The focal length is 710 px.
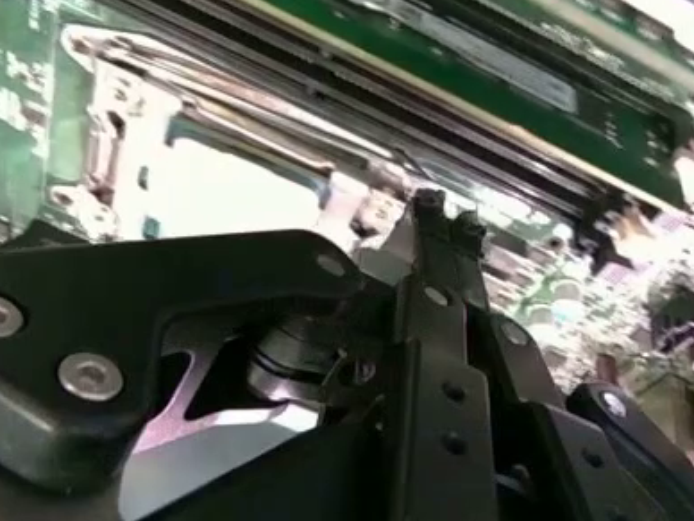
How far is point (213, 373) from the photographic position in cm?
10.7

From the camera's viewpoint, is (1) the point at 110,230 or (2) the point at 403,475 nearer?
(2) the point at 403,475

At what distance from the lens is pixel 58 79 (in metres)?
0.182

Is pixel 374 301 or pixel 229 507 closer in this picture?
pixel 229 507

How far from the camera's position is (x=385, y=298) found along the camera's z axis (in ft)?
0.404

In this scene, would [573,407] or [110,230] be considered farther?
[110,230]

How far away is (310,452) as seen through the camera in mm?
80

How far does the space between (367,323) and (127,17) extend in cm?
9.6

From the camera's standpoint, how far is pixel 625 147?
134mm

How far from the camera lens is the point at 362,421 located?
88mm

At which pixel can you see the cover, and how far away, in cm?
[126,138], 18.2 cm

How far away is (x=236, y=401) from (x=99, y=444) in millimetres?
38

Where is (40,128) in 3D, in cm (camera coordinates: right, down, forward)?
(-8.2, -3.5, 19.4)

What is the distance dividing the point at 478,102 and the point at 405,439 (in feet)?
0.223

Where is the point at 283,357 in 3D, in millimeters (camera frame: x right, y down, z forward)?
(-10, 15, 109)

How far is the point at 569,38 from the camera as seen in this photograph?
144mm

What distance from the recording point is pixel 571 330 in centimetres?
20.6

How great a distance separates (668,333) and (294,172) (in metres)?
0.106
